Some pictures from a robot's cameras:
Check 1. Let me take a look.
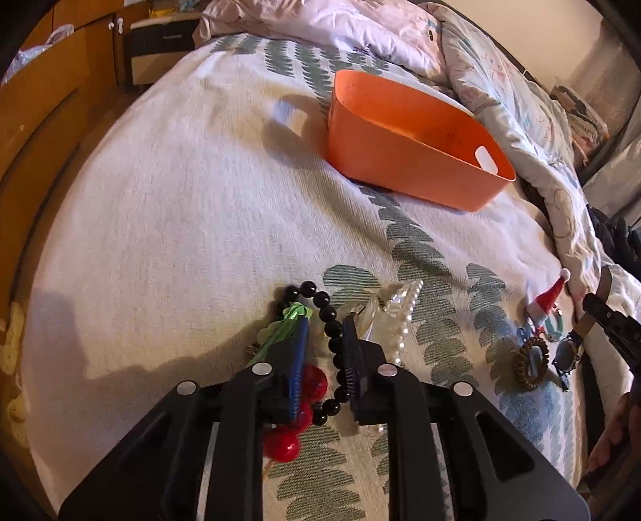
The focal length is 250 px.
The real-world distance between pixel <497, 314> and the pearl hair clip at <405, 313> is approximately 0.125 m.
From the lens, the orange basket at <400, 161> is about 0.180 m away.
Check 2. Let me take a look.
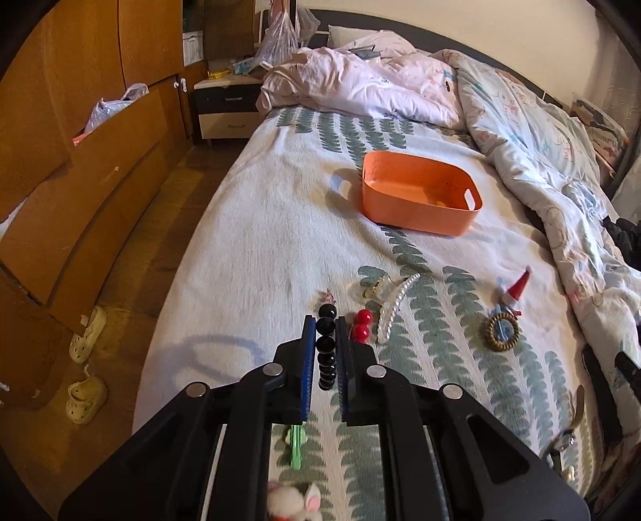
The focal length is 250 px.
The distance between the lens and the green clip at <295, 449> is 0.179 m.
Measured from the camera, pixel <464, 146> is 0.637 m away.
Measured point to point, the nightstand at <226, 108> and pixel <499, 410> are 1.553 m apart.
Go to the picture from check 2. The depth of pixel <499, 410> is 0.198 m.
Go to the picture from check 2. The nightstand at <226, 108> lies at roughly 1.103 m from the camera.
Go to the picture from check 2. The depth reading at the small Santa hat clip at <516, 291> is 0.278 m.
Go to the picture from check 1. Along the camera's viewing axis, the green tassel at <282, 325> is 0.120 m out.
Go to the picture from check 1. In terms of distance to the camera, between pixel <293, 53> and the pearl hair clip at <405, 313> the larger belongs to pixel <293, 53>.
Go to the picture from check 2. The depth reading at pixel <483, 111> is 0.623 m.
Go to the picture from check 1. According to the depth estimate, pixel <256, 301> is 0.134 m from the camera.
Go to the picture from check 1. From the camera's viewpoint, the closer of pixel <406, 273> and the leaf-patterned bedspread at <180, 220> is the leaf-patterned bedspread at <180, 220>.
